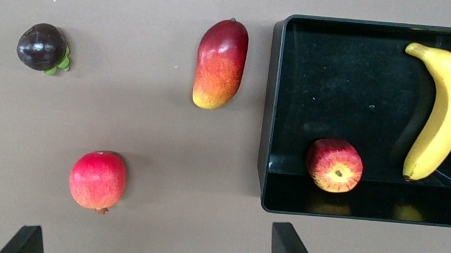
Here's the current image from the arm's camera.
### To center the box located at (x=344, y=81) on the gripper's axis, what sideways and vertical motion is required? (Unit: meters) Reply in plain English.
0.234 meters right and 0.036 meters up, roughly.

### Am I, at my fingertips, closer than 0.2 meters to the pomegranate located at (x=99, y=174)? True or false?
false

### How big is the sideways gap from the hand to the apple located at (x=333, y=162), and which way? (Unit: meters) Reply in plain English.
Looks like 0.203 meters right.

### Given the gripper's current pointing direction, how far ahead of the fingertips is the box located at (x=344, y=81)? (Unit: meters) Reply in plain English.
About 0.381 meters.

### How much farther forward along the tool axis is the apple located at (x=333, y=162) than the fingertips? (Unit: meters) Reply in plain English.
0.330 meters ahead.

